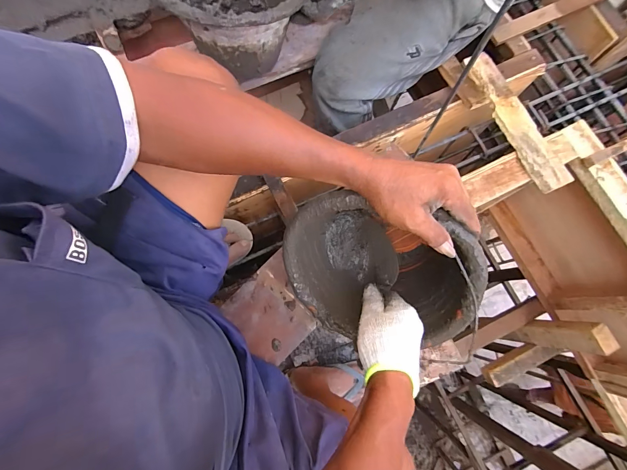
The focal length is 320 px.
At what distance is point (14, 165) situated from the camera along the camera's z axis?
20.5 centimetres

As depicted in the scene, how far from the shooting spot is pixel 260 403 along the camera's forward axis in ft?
1.481

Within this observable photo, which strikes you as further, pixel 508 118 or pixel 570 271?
pixel 570 271

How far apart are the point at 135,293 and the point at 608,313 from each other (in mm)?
1117

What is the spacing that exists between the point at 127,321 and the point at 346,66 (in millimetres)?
607

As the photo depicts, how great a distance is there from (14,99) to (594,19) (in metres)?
1.119

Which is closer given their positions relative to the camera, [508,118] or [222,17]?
[222,17]

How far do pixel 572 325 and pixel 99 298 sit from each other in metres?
1.071

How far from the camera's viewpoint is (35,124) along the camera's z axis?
201mm

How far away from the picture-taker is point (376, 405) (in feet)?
1.061

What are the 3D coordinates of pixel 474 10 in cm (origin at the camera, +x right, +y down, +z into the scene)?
(30.9, -43.2, 61.8)

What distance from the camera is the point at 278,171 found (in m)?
0.325

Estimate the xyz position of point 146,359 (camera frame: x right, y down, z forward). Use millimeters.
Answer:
(-141, 105, 271)

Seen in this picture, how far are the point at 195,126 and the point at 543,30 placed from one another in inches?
37.67

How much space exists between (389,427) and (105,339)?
26.3 cm

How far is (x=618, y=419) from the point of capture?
0.921m

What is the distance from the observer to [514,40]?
2.492 ft

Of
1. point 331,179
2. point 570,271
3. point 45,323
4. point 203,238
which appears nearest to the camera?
point 45,323

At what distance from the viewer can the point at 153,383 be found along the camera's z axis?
26.5 centimetres

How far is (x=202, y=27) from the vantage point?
53.7 cm

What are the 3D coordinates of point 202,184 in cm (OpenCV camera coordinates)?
(-12.9, -5.9, 37.2)

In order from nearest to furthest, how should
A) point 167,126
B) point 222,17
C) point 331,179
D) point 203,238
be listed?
1. point 167,126
2. point 331,179
3. point 203,238
4. point 222,17

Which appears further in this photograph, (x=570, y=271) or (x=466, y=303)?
(x=570, y=271)
